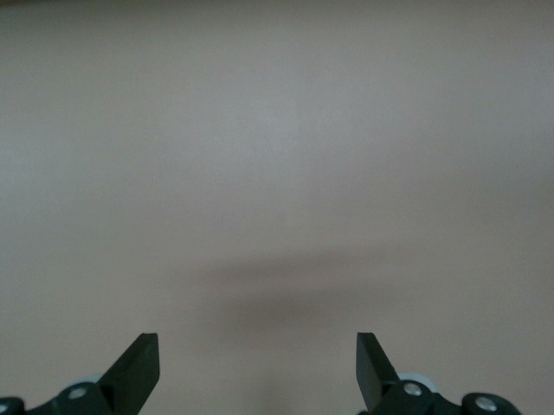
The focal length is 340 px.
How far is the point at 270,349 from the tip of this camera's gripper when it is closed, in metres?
0.477

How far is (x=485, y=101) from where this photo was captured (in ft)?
1.840

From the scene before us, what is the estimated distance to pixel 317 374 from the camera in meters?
0.604

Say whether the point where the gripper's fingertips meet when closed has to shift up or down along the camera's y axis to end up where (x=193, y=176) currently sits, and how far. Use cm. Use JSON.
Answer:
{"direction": "up", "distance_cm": 12.1}

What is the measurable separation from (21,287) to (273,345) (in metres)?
0.458

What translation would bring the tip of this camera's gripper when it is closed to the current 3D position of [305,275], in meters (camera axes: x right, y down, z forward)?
(0.057, 0.051, 0.428)

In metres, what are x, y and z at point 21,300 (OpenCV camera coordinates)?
(-0.457, 0.158, 0.587)

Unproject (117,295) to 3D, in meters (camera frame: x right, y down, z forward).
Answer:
(-0.286, 0.148, 0.588)

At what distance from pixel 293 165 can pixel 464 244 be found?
1.098ft

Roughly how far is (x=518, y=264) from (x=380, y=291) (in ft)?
0.823

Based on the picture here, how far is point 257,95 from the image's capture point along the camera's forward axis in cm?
55.7

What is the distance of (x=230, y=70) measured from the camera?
0.552 m

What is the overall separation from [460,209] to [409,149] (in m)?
0.140

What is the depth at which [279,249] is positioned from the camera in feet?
1.923

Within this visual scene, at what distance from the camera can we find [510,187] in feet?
1.907

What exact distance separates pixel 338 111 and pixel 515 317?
1.610 feet

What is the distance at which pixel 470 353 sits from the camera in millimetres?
612

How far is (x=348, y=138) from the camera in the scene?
564mm

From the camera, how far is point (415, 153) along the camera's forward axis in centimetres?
56.7

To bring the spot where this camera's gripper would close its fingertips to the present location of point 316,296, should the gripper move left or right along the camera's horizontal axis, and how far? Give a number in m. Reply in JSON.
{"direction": "right", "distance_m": 0.076}

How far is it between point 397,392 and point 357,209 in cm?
48.8

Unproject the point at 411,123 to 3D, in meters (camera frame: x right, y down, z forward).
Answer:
(0.221, -0.148, 0.561)
